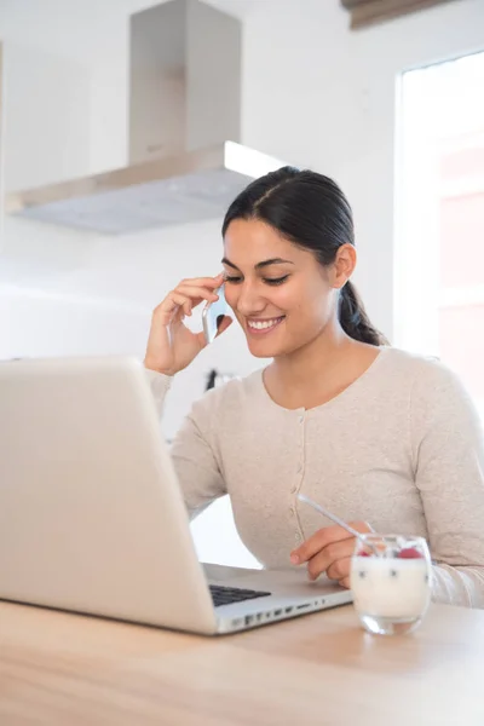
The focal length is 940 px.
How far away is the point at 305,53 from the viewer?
302cm

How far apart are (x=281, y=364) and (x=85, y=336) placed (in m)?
2.02

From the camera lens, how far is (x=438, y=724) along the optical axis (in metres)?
0.65

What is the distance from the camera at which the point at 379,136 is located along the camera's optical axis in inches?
111

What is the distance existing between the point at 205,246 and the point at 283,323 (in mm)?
1730

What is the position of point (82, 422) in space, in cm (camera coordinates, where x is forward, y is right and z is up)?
(90, -15, -6)

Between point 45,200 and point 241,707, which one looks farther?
point 45,200

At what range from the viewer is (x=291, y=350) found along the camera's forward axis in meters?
1.65

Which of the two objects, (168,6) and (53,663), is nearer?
(53,663)

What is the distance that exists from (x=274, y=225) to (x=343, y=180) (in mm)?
1367

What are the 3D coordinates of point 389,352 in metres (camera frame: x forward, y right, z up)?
(1.67, 0.26, 0.02)

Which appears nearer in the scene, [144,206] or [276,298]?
[276,298]

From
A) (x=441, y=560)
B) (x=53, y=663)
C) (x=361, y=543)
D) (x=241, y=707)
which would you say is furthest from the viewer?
(x=441, y=560)

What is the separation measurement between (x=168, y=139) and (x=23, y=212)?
1.85 ft

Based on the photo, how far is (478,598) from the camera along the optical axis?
50.7 inches

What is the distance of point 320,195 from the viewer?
5.35 ft

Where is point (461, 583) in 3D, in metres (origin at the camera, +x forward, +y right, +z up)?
(1.26, 0.29, -0.30)

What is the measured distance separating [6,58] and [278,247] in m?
2.14

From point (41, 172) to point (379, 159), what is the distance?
1296mm

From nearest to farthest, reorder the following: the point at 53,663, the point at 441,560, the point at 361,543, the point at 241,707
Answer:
1. the point at 241,707
2. the point at 53,663
3. the point at 361,543
4. the point at 441,560

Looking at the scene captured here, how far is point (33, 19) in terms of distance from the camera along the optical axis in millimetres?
3773

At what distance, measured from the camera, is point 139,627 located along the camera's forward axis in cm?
94

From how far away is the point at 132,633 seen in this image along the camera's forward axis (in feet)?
3.00
